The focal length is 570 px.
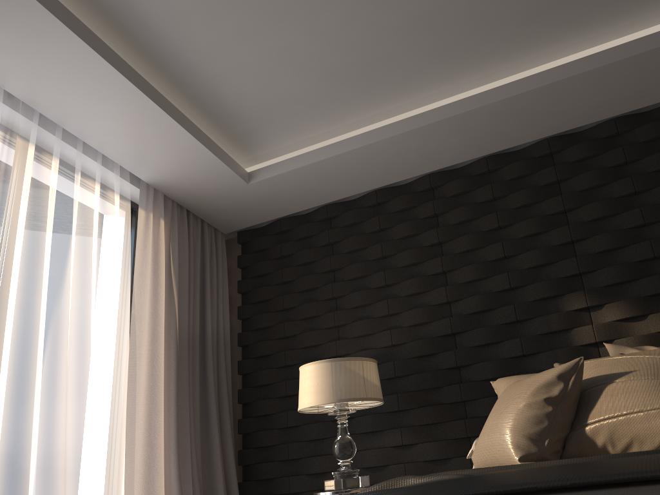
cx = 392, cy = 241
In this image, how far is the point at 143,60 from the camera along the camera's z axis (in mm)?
2826

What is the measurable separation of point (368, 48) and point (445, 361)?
1829 mm

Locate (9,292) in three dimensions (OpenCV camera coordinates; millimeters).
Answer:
(-1656, 221, 2455)

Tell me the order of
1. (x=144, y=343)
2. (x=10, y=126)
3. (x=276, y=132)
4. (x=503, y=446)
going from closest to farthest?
(x=503, y=446) → (x=10, y=126) → (x=144, y=343) → (x=276, y=132)

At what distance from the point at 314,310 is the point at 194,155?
4.23ft

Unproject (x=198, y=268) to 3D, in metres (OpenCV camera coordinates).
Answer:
(-1.35, 0.19, 3.96)

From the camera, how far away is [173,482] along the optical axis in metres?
3.12

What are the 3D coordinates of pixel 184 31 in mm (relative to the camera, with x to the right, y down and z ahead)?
(-977, -992, 2671)

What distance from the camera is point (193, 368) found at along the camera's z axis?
367cm

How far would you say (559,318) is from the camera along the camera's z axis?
10.5 feet

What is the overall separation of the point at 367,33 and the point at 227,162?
1.25 m

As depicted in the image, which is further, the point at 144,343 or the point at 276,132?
the point at 276,132

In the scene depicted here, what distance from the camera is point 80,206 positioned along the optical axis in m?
3.06

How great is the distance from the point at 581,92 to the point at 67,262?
2.85m

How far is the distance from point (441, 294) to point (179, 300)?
5.53 ft

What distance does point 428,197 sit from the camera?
3819mm

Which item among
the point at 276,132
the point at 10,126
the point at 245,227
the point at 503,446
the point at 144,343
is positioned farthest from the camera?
the point at 245,227

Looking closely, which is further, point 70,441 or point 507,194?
point 507,194

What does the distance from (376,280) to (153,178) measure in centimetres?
154

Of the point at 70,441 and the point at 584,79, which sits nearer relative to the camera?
the point at 70,441

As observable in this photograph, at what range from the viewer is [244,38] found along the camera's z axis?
109 inches

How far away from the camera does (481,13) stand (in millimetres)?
2763

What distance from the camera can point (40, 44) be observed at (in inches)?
95.1
